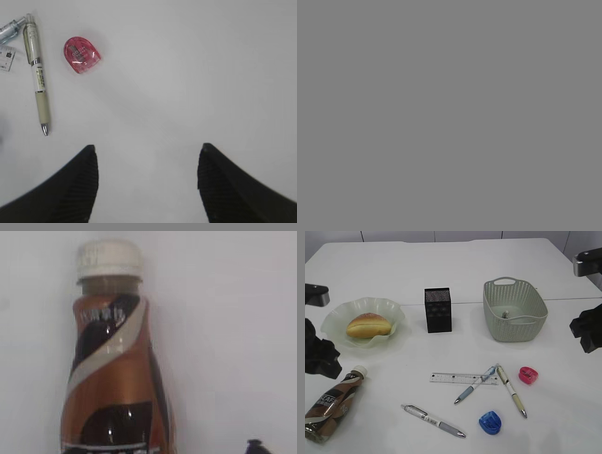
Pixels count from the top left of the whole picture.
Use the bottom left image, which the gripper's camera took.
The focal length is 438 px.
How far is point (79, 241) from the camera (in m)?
0.244
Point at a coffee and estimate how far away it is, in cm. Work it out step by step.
Position in the image: (120, 441)
Opposite edges: (61, 420), (168, 409)
Size in pixels = √((168 - 61)² + (420 - 409)²) = 108 px
True size ≈ 5.1 cm
Depth = focal length × true size / size in pixels = 438 × 5.1 / 108 = 20.7 cm
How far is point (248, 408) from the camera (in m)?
0.254
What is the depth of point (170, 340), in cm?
25.0
